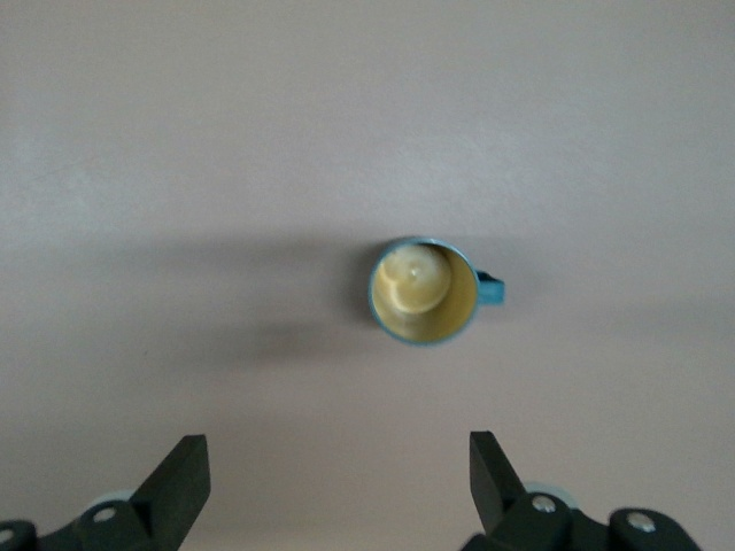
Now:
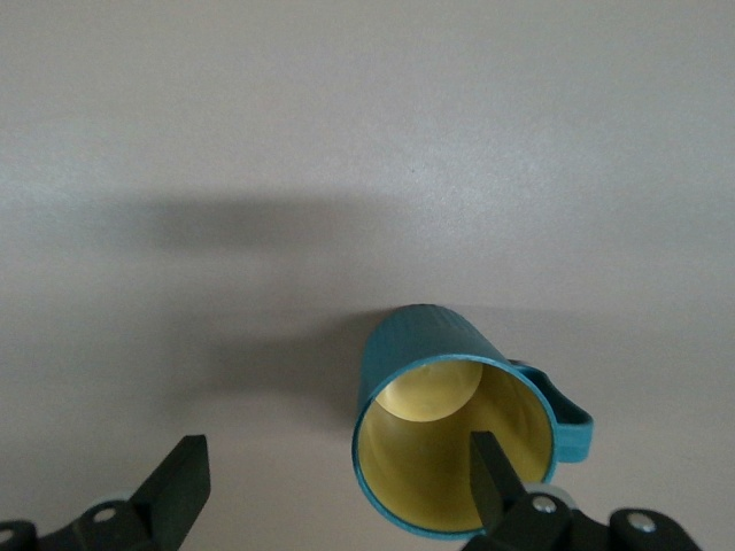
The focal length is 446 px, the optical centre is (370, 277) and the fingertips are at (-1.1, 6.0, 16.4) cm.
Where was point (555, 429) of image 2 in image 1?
[479, 287]
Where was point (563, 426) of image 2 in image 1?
[482, 282]
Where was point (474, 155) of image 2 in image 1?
[438, 141]
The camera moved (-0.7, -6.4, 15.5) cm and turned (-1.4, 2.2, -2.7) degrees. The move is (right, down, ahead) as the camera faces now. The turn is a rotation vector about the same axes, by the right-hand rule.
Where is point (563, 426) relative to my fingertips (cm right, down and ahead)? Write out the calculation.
Same point in image 1: (482, 282)
Lens distortion: small
Without the rotation = (482, 282) rotated by (1.4, -2.2, 2.7) degrees = (464, 276)
Disparity in y = 276 - 426 = -150 px
Pixels from centre = 276 - 277 = -1 px
Depth = (focal length * move down - pixels from centre * move ahead) / disparity = (446 * (-6.4) - (-1) * 15.5) / (-150) = (-2854.4 - (-15.5)) / (-150) = -2838.9 / (-150) = 18.9 cm
Right of the camera = (x - centre x) * depth / focal length = (563 - 370) * 18.9 / 446 = 8.2 cm
Down from the camera = (y - centre y) * depth / focal length = (426 - 277) * 18.9 / 446 = 6.3 cm
Offset = (right, down, depth) - fingertips = (8.2, 6.3, 18.9) - (-1.1, 6.0, 16.4) = (9.3, 0.3, 2.5) cm
Is that point where the fingertips would close? no
